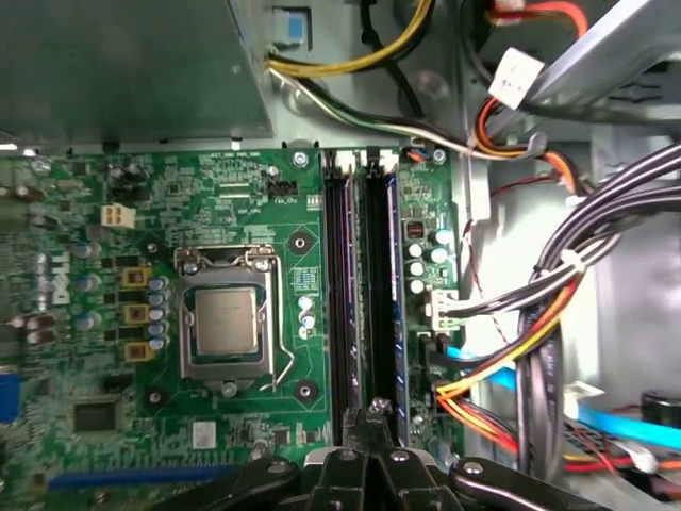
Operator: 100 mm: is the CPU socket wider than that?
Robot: No
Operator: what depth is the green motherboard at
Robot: About 207 mm
